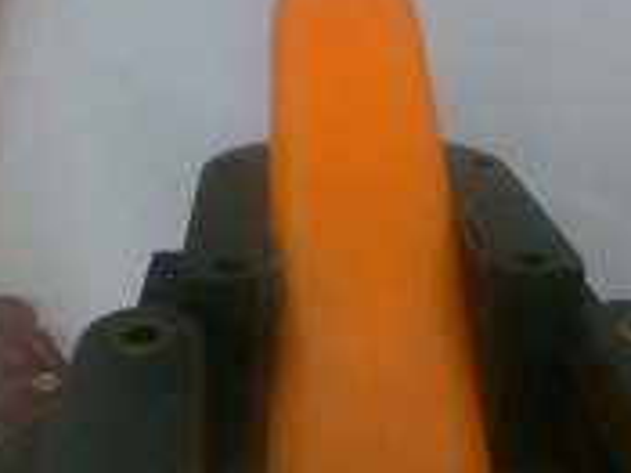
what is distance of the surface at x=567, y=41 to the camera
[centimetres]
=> 23.2 centimeters, roughly.
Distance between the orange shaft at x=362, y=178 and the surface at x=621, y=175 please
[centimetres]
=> Somewhere around 13.3 centimeters.
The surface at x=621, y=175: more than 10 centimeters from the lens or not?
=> Yes.
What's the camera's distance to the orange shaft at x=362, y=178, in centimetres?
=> I'd say 9.2 centimeters.
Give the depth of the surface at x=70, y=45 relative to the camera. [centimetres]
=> Maybe 25.4 centimeters.
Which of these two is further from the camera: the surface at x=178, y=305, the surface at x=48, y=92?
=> I think the surface at x=48, y=92.
